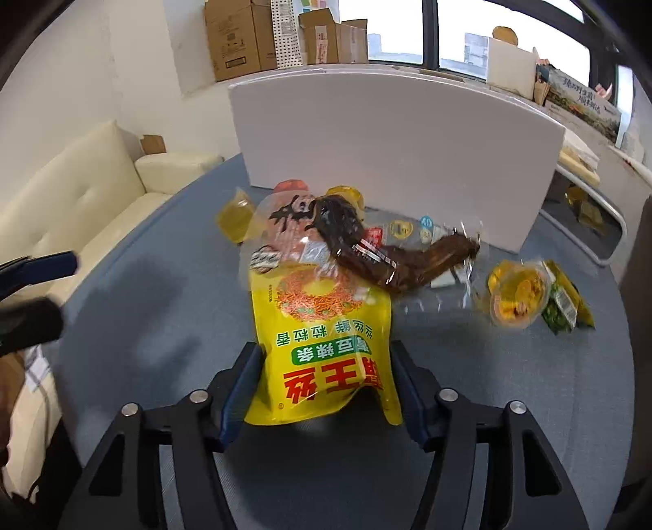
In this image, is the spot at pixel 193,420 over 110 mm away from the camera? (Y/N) N.
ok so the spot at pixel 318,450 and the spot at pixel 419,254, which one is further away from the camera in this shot The spot at pixel 419,254.
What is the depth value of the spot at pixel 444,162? Around 150 mm.
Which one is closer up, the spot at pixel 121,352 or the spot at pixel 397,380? The spot at pixel 397,380.
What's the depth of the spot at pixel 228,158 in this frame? Around 726 mm.
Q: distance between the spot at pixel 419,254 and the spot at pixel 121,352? Around 215 mm.
